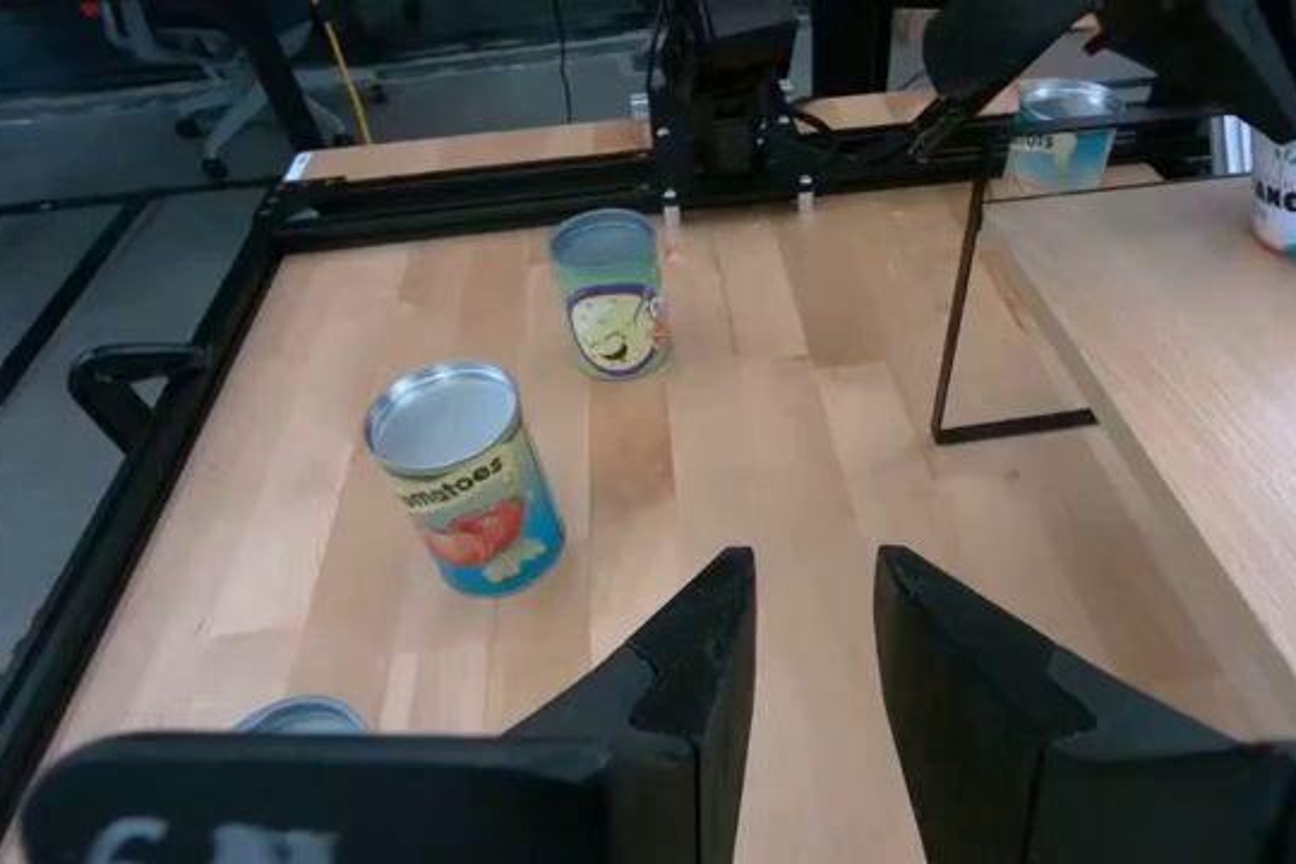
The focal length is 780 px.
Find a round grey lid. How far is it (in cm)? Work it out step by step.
Location: (447, 411)
Endpoints: (367, 440), (515, 390)
Apparent size = √((515 - 367)² + (440 - 390)²) = 156 px
Actual size ≈ 6.5 cm
Depth = focal length · actual size / apparent size = 780 · 6.5 / 156 = 32.5 cm
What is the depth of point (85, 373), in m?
0.480
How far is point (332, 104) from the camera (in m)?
2.731
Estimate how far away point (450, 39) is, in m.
3.032
